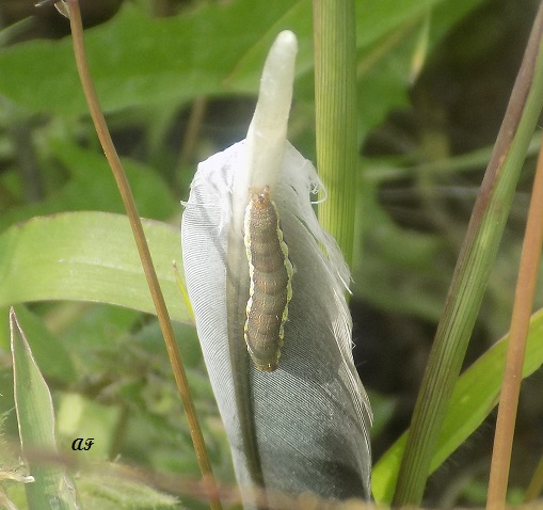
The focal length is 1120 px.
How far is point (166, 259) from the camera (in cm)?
15.3
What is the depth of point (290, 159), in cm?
12.1
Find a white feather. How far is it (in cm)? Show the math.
Pixel: (316, 347)
Opposite edges: (281, 36), (309, 491)
Apparent span = sqrt((309 - 281)**2 + (491 - 36)**2) = 456 px
True span ~ 5.4 cm
Depth = focal length * true span / apparent span = 1120 * 5.4 / 456 = 13.3 cm
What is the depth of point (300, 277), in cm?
12.9
